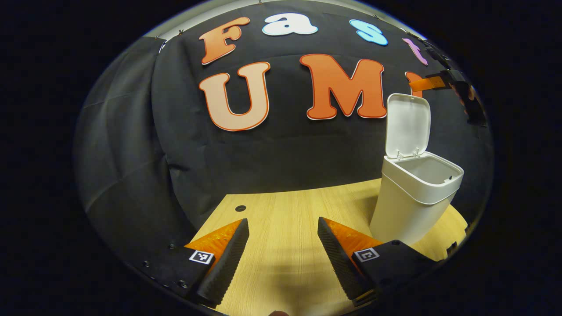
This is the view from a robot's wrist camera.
[INFO] depth at the table at (285, 219): 55 centimetres.
[INFO] the point at (326, 128) vs the point at (260, 260) farther: The point at (326, 128).
[INFO] the point at (326, 128) to the point at (330, 118) dist: 5 centimetres.
[INFO] the point at (196, 150) range from camera: 62 centimetres.
[INFO] depth to the point at (330, 118): 54 centimetres.
[INFO] measured distance the table at (285, 219) to the point at (356, 155): 47 centimetres.
[INFO] depth reading for the point at (201, 191): 67 centimetres.
[INFO] viewer distance to the point at (293, 170): 66 centimetres.
